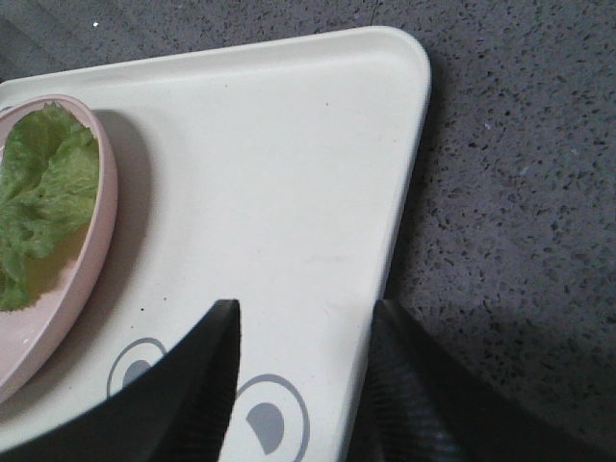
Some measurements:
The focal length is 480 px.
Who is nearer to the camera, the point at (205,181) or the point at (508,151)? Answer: The point at (508,151)
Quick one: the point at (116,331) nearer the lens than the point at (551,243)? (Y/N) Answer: N
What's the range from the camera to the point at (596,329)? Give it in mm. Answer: 128 millimetres
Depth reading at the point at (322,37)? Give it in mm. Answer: 216 millimetres
